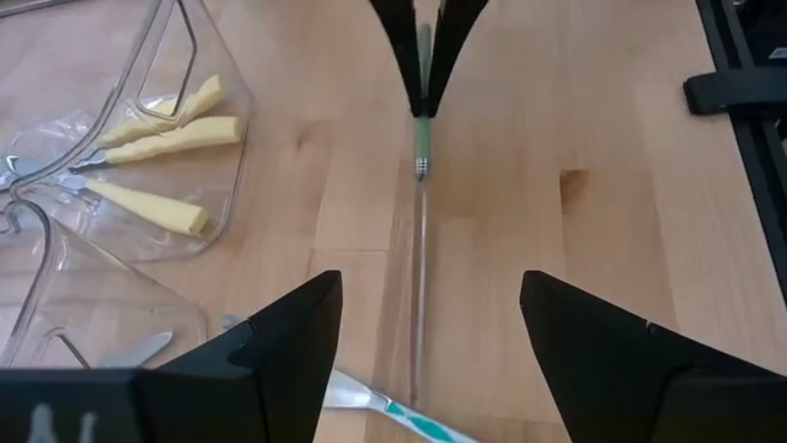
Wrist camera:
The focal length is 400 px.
* **the pale yellow handle seen at (212,131) side-to-side offset from the jaws (cm; positive means right):** -14.1
* **the blade seen at (132,357) side-to-side offset from the jaws (cm; use signs: + is right):** -16.1
* **the blade seen at (132,357) depth (cm):** 22.4
* **fingers to the teal-and-white handle seen at (419,423) forward along the tool axis (cm):** 4.0
* **tool-frame up/down offset to the teal-and-white handle seen at (419,423) (cm; count down as positive):** +8.9
